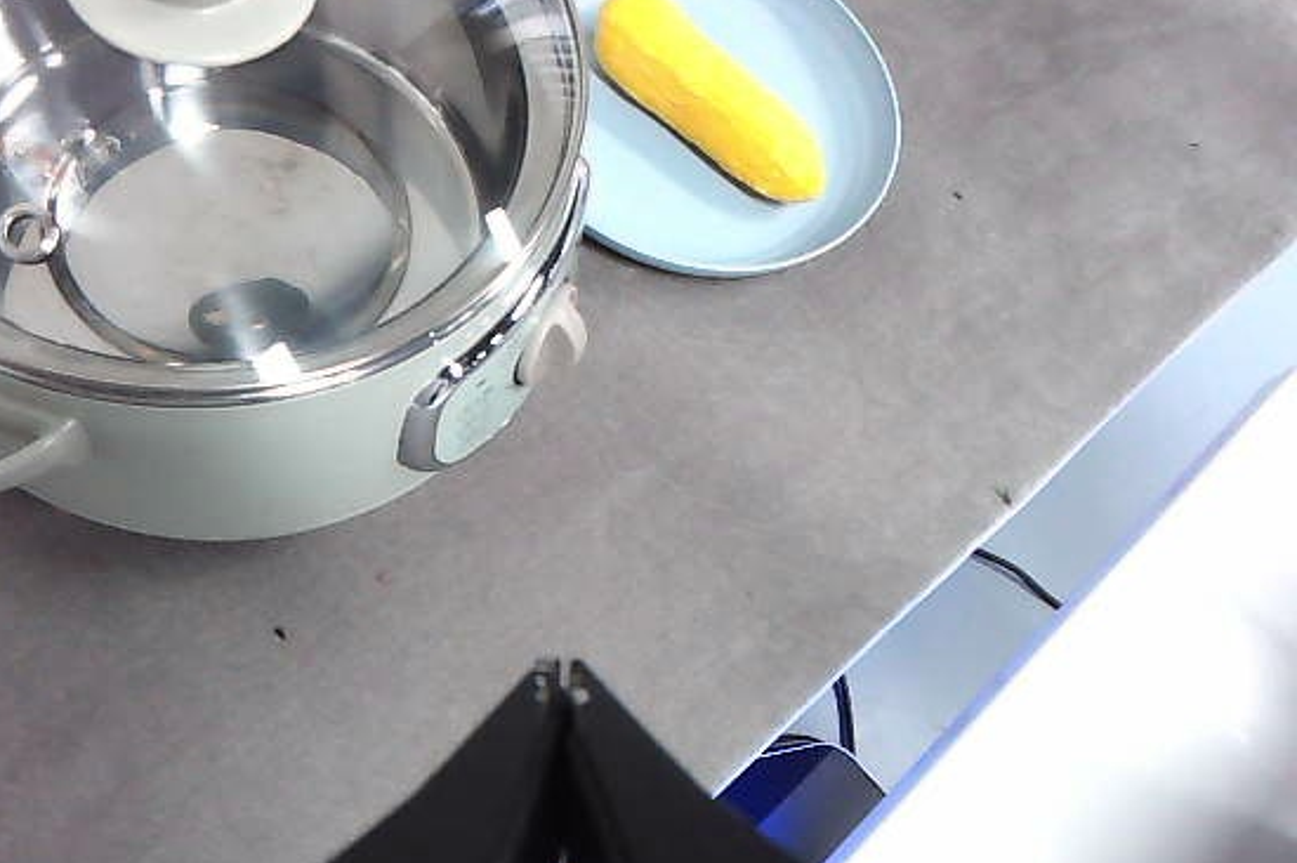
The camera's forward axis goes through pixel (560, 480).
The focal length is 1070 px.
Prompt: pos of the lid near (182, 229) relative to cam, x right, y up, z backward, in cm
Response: (-15.0, 10.0, -42.9)

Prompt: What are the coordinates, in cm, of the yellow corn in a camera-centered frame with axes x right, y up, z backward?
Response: (4.3, 19.6, -49.2)

